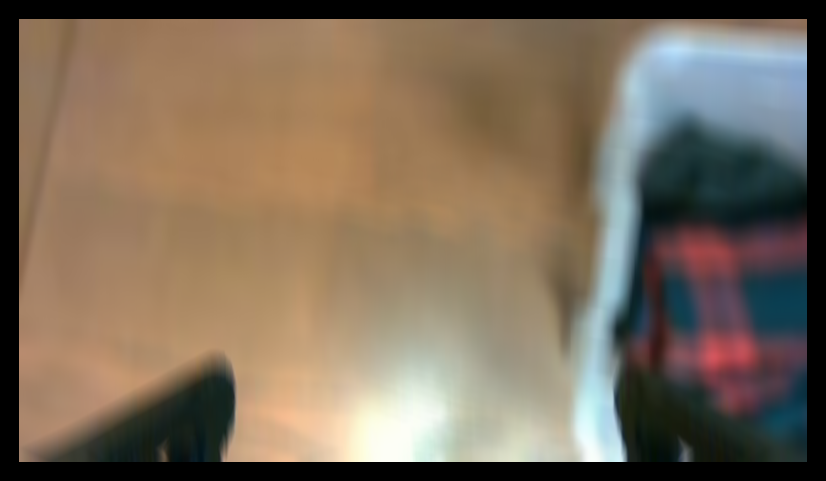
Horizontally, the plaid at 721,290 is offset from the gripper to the right.
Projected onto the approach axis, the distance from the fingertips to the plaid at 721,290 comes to 16.4 centimetres.
